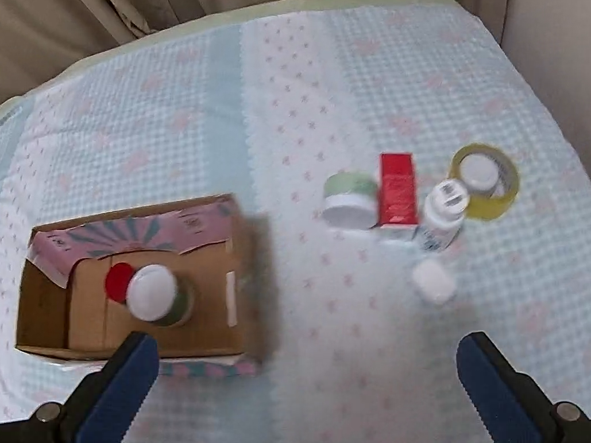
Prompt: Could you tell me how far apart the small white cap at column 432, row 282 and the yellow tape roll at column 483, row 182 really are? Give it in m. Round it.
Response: approximately 0.14 m

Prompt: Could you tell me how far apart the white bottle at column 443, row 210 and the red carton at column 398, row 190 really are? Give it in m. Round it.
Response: approximately 0.09 m

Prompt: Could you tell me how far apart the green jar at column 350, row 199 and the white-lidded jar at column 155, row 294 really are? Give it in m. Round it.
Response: approximately 0.24 m

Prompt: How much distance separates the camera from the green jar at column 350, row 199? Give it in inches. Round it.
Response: approximately 15 in

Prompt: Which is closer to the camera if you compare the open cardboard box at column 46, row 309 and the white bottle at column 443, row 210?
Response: the white bottle

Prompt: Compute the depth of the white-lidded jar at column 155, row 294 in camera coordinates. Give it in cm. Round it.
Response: approximately 37 cm

